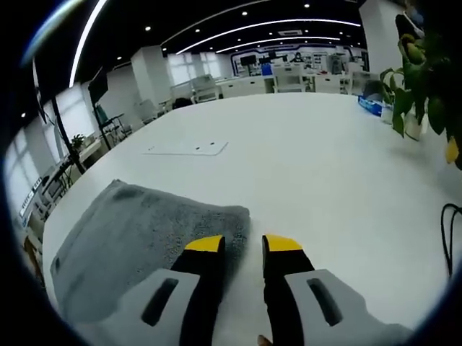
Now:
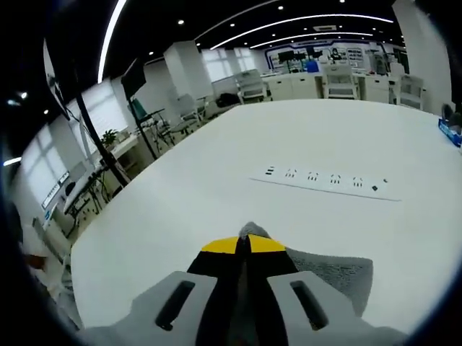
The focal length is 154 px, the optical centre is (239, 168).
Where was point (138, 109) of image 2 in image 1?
[101, 115]
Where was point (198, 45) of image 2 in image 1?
[164, 49]
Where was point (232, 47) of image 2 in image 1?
[198, 51]
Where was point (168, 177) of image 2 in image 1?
[107, 161]
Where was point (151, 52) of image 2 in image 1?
[119, 57]
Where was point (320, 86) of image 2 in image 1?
[270, 87]
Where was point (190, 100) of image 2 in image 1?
[151, 105]
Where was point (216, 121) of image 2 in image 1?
[152, 122]
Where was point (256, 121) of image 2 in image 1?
[173, 120]
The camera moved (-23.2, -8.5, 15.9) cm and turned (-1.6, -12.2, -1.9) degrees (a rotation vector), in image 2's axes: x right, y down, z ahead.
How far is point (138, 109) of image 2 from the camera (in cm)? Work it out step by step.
Same point in image 1: (101, 115)
Lens distortion: too large to triangulate
Depth ~ 132.1 cm
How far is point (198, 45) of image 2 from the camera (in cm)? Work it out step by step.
Same point in image 1: (164, 49)
Lens distortion: too large to triangulate
Depth ~ 389.6 cm
